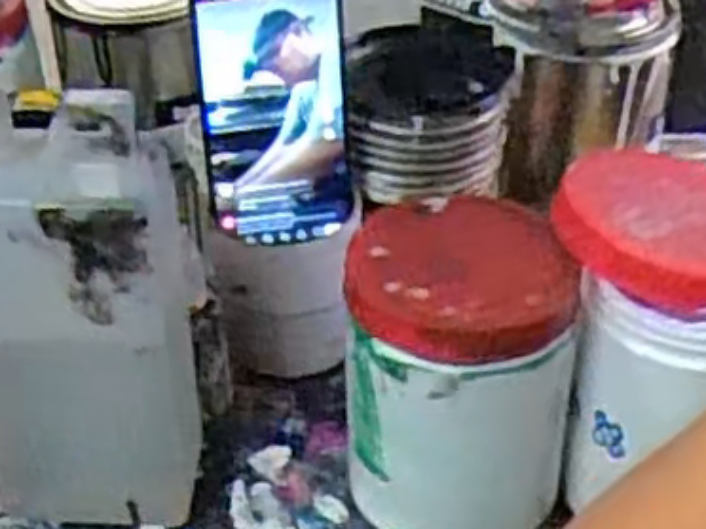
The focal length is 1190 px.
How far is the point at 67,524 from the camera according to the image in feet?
1.91

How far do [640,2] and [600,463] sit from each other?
0.983 feet

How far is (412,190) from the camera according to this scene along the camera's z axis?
2.205ft

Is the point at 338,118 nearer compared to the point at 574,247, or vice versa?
the point at 574,247

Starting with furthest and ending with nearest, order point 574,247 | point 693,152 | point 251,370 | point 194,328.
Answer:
point 693,152, point 251,370, point 194,328, point 574,247

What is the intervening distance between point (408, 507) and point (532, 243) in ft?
0.45

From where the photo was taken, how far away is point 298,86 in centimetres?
61.8

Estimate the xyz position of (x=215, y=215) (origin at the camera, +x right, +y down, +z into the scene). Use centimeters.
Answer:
(-7.4, -2.6, 63.6)

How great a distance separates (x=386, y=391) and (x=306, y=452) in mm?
121

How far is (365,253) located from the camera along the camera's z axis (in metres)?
0.53

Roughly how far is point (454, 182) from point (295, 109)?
0.357ft

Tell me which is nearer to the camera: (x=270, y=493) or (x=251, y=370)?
(x=270, y=493)

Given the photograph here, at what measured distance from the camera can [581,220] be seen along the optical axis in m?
0.53

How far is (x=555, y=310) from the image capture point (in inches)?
19.48

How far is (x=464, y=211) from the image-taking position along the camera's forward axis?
0.55 meters

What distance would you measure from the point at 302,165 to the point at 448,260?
0.15 meters

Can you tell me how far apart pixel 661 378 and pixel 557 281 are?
75 mm

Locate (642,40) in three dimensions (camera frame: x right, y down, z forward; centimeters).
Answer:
(16.9, -13.1, 71.4)

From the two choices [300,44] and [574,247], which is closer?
[574,247]

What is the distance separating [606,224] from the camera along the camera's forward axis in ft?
1.73

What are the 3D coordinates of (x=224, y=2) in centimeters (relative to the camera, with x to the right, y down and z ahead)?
(-6.3, -13.0, 59.0)

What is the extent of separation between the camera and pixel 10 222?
0.47 meters

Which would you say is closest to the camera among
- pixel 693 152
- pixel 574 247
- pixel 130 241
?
pixel 130 241
